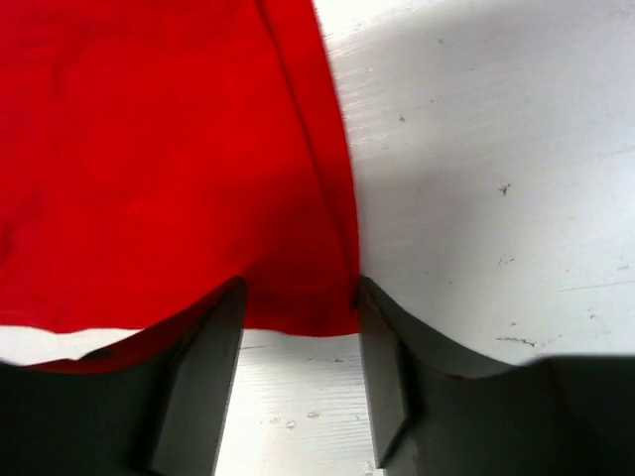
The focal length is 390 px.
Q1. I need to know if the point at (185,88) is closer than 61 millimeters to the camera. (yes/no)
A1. no

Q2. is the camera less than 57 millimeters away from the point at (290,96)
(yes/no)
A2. no

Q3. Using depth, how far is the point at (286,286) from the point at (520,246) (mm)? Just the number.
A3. 85

